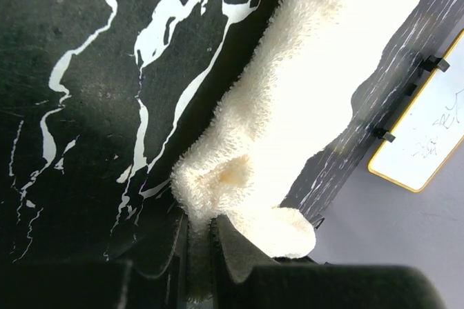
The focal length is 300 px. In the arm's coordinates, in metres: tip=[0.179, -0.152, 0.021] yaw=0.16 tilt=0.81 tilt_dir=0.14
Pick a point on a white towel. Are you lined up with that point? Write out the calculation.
White towel: pixel (283, 110)
Where the gripper would land if it went straight down: (188, 196)
Error right in the picture ≈ 0.032 m
Error up in the picture ≈ 0.050 m
Picture right, in the arm's axes = (cos(yaw), sin(yaw)) = (cos(0.16), sin(0.16)) = (0.987, 0.159)
Picture up, in the arm's axes = (-sin(yaw), cos(yaw)) = (-0.159, 0.987)
Move = error right * picture right + error up * picture up = 0.032 * (0.987, 0.159) + 0.050 * (-0.159, 0.987) = (0.024, 0.054) m
Goal = tip + move = (0.179, -0.152) + (0.024, 0.054) = (0.203, -0.098) m
Length of the move = sqrt(0.024^2 + 0.054^2) = 0.059 m
Lined up (within 0.02 m)? 0.059 >= 0.02, so no
